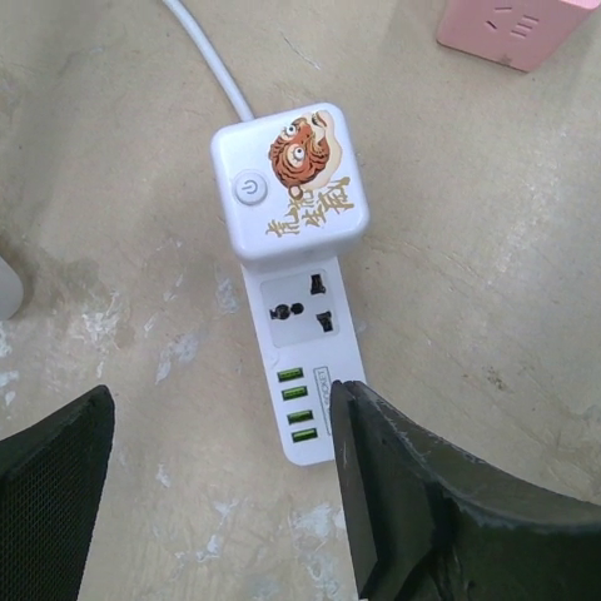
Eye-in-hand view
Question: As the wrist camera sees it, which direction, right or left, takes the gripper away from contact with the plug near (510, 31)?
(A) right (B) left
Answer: B

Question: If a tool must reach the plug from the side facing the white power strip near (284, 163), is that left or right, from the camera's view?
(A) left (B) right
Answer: A

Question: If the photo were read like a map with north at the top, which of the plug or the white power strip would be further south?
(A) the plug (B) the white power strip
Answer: B

